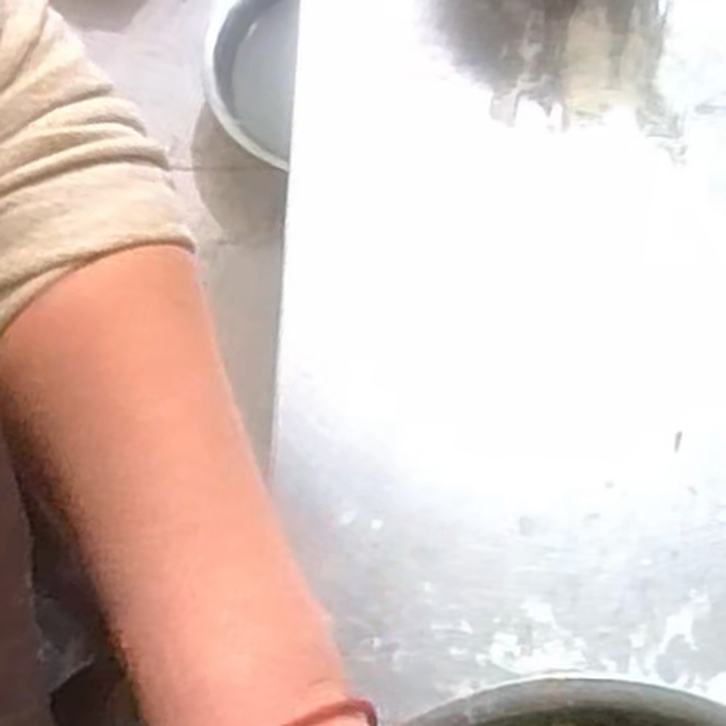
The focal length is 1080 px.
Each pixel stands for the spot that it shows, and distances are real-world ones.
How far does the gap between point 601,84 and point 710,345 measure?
15.5cm

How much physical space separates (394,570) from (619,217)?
203mm

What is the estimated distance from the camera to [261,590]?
0.266 m

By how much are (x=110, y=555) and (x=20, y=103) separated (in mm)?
124

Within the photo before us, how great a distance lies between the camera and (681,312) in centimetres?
50.3

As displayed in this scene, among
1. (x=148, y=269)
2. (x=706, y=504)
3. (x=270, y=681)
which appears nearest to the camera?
(x=270, y=681)

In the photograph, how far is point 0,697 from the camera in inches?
8.34

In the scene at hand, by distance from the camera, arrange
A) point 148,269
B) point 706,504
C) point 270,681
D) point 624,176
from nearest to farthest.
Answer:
1. point 270,681
2. point 148,269
3. point 706,504
4. point 624,176

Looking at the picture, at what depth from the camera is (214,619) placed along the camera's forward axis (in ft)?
0.843

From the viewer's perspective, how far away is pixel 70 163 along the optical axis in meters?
0.296

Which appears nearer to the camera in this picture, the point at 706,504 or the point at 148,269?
the point at 148,269

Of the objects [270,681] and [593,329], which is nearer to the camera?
[270,681]

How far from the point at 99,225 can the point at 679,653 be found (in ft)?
0.971

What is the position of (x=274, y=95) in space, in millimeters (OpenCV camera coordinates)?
(-119, -359, 1442)

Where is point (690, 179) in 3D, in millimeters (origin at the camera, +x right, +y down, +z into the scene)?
(165, -92, 528)

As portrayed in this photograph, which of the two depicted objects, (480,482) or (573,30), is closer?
(480,482)

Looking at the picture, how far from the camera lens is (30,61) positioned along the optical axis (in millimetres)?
305

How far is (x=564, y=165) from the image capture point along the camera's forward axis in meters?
0.542

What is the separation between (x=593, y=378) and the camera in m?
0.499

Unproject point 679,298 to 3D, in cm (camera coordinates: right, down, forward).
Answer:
(15.1, -3.0, 50.6)

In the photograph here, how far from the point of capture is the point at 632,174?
532 mm

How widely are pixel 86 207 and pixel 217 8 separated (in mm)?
1270

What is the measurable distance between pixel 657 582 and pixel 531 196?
20.3 centimetres
